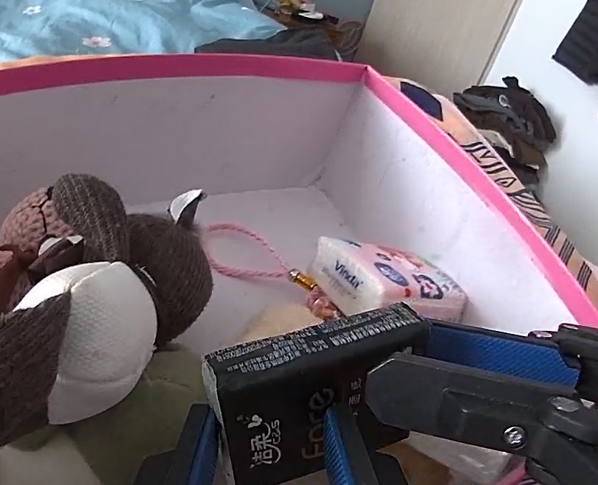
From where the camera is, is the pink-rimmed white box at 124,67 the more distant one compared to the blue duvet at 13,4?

no

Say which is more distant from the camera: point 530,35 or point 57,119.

point 530,35

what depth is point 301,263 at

11.2 inches

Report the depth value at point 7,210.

9.1 inches

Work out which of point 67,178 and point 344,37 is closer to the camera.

point 67,178

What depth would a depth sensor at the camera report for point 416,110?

10.1 inches

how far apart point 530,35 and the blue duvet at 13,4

67.5 inches

